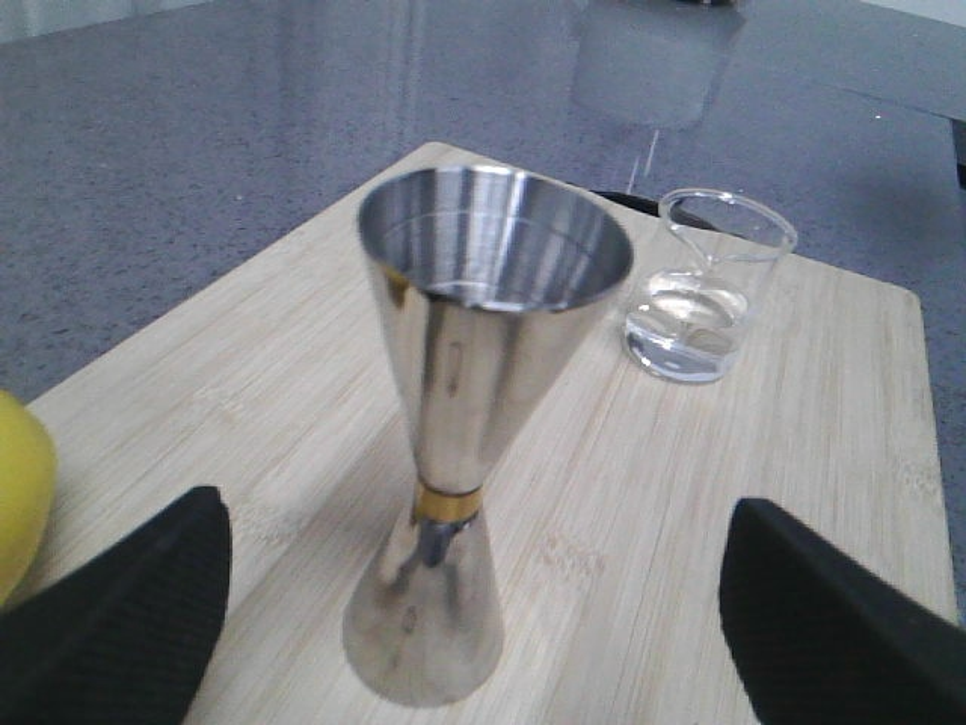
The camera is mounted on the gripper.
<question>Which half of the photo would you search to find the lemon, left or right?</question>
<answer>left</answer>
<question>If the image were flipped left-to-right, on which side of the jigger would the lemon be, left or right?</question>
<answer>right</answer>
